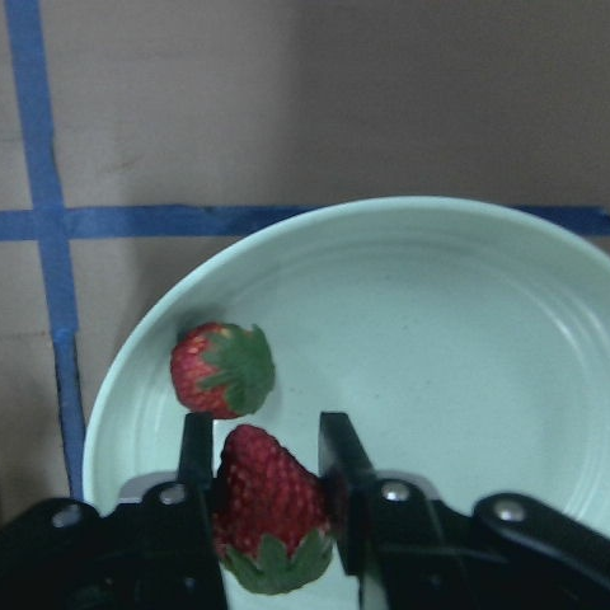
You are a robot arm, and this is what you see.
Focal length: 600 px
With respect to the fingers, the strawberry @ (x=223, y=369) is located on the left.
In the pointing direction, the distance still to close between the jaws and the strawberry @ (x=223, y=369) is 1.5 cm.
